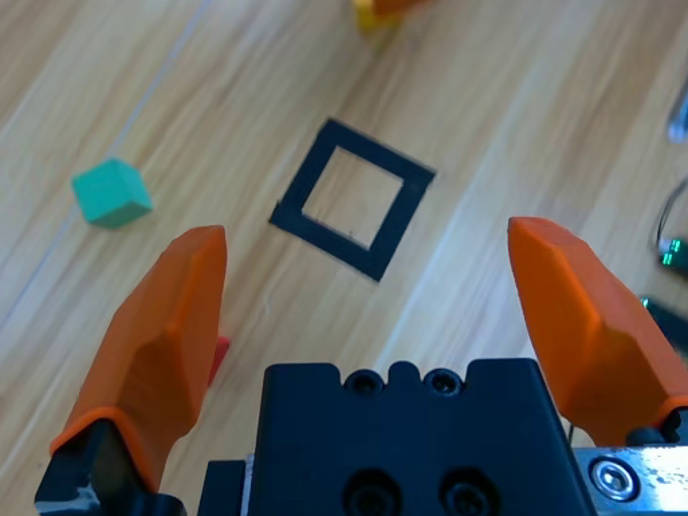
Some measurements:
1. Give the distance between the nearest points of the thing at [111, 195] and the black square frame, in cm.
About 9.6 centimetres.
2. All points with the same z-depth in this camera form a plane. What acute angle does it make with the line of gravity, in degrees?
About 83 deg.
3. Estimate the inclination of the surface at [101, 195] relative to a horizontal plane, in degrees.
About 2 deg.
